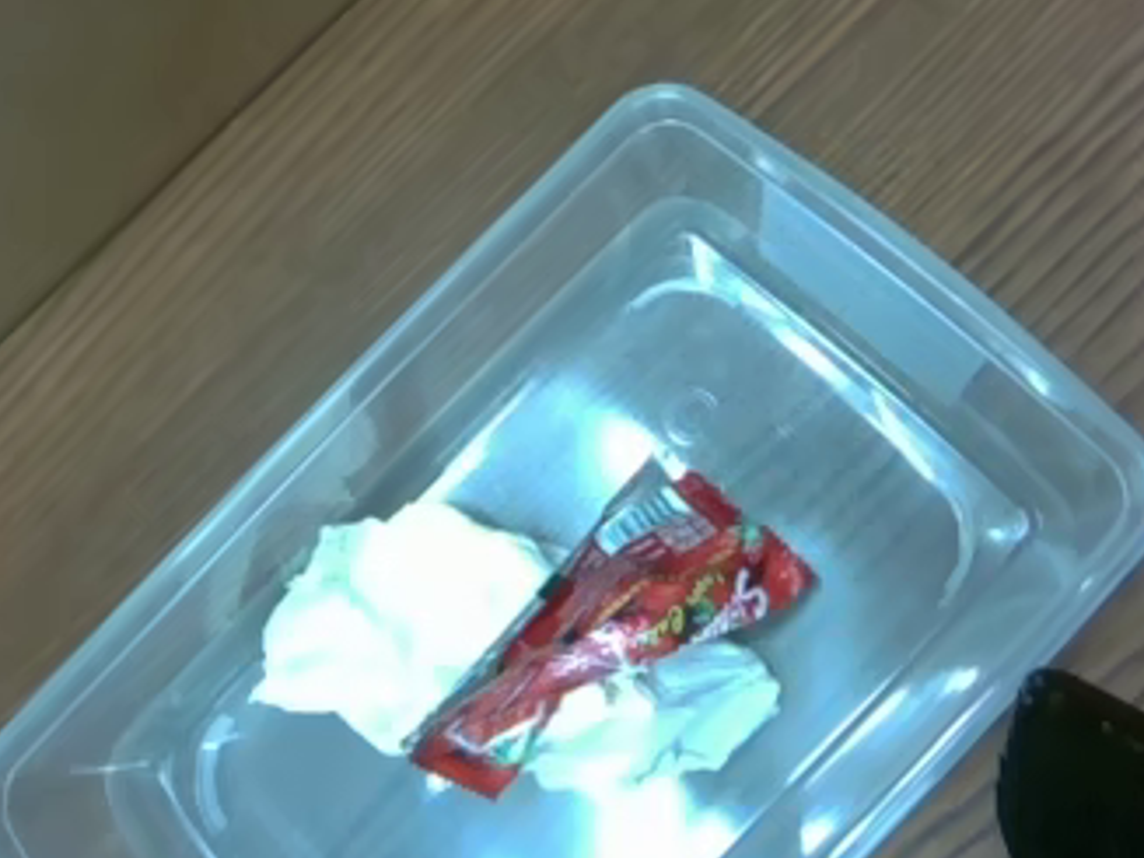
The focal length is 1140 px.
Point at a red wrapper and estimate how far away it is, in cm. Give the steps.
Position in the image: (683, 572)
Edges: (468, 786), (737, 517)
Apparent size = sqrt((737 - 468)^2 + (786 - 517)^2) = 380 px
True size ≈ 12.2 cm
Distance = focal length * true size / apparent size = 1140 * 12.2 / 380 = 36.6 cm
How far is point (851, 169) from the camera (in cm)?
43.1
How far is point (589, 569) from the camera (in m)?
0.373
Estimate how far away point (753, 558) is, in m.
0.368
